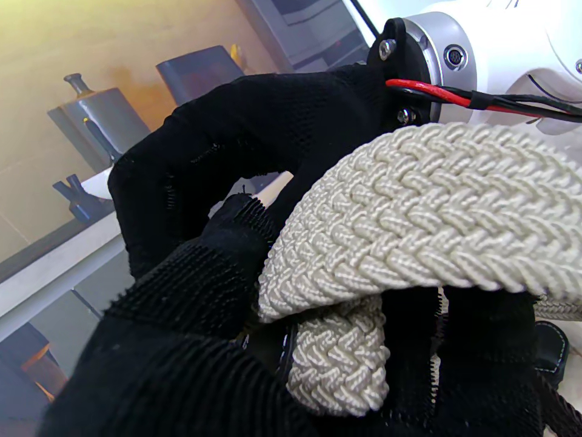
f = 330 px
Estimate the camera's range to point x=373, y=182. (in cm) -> 6.7
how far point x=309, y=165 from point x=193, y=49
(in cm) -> 54.3
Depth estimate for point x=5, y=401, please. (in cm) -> 31.9
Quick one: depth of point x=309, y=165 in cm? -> 14.1
